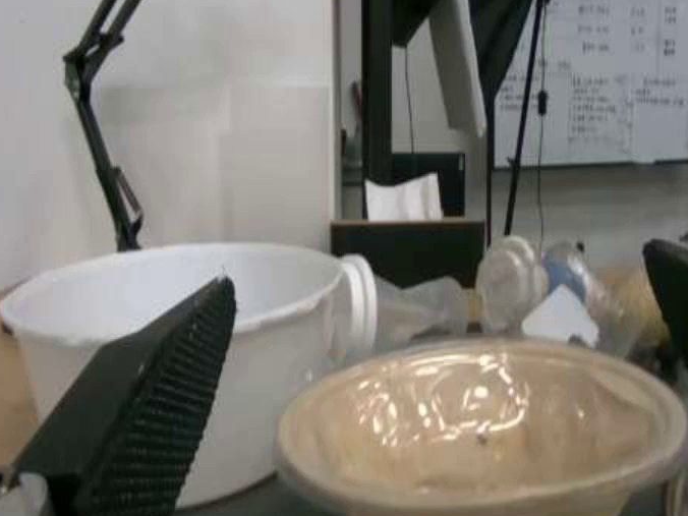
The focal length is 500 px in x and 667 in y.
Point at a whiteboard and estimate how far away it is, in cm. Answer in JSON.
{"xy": [647, 21], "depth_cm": 256.9}
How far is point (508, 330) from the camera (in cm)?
48.3
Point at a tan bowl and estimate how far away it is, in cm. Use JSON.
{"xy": [481, 462], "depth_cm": 28.6}
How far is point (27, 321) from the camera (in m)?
0.306
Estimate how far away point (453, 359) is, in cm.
30.9
